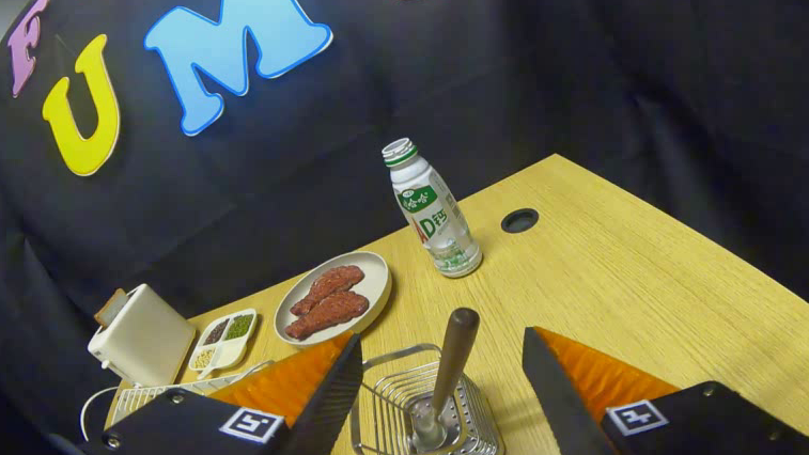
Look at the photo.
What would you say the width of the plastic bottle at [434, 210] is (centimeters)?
6.3 cm.
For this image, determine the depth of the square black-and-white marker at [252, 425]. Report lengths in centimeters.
5.9 cm.
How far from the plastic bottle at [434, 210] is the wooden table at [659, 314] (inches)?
10.5 in.
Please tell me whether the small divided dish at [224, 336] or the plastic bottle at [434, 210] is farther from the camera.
The small divided dish.
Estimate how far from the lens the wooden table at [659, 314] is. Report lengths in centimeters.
25.0 cm.
